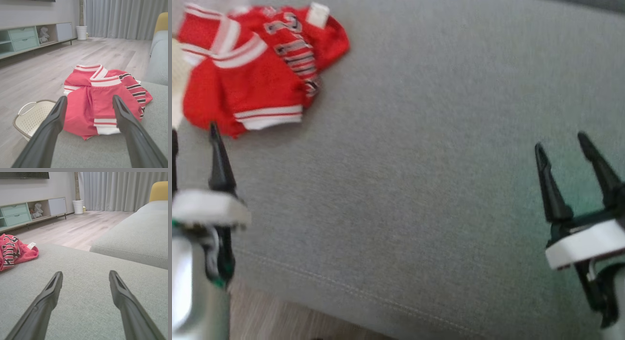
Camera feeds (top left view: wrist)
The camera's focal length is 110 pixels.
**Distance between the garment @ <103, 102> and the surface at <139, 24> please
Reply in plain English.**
Straight-line distance, the garment @ <103, 102> to the surface at <139, 24>: 3.78 m.

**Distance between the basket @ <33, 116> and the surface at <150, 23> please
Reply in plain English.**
Straight-line distance, the basket @ <33, 116> to the surface at <150, 23>: 3.70 m.

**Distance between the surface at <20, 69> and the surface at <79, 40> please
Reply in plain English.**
Straight-line distance, the surface at <20, 69> to the surface at <79, 40>: 2.29 m.

